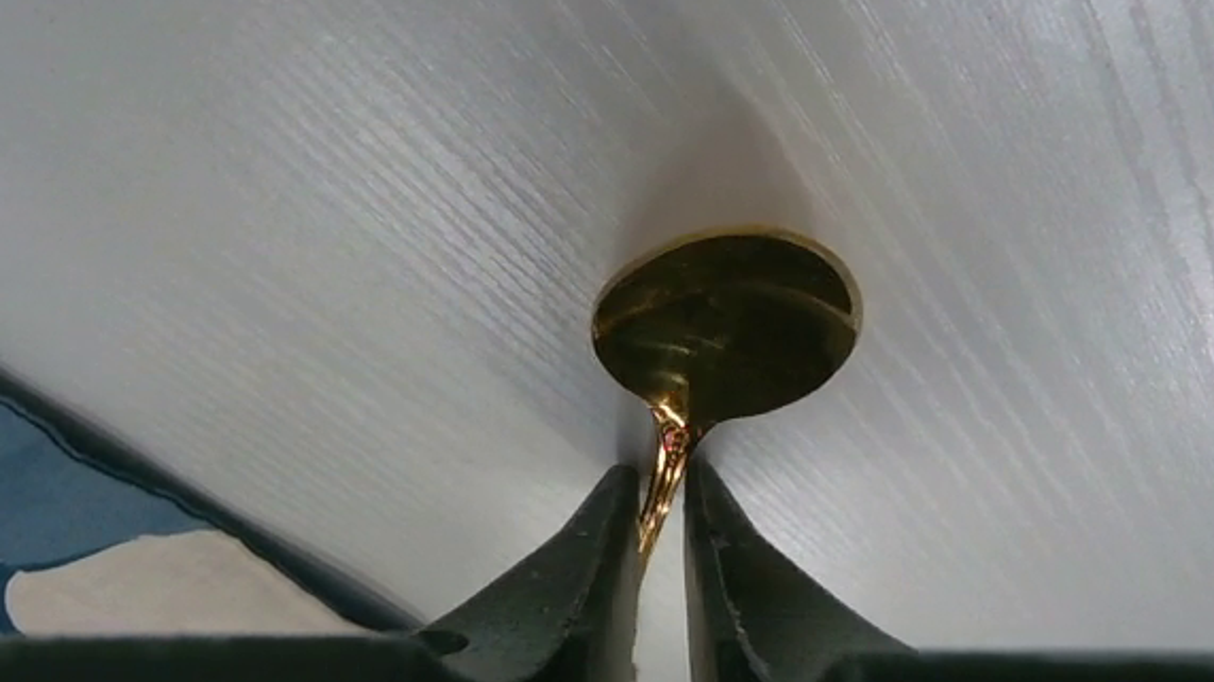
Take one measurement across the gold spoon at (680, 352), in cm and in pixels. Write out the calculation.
Physical size ≈ 2.9 cm
Edges: (609, 283), (744, 415)
Size in pixels = sqrt((744 - 609)^2 + (415 - 283)^2) = 189 px
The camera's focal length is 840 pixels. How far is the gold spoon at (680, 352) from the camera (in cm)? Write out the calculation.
Depth = focal length * physical size / size in pixels = 840 * 2.9 / 189 = 12.9 cm
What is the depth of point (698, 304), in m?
0.116
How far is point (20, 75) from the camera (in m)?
0.102
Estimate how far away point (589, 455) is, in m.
0.145
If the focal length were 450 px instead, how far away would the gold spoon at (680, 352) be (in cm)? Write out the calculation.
Depth = focal length * physical size / size in pixels = 450 * 2.9 / 189 = 6.9 cm
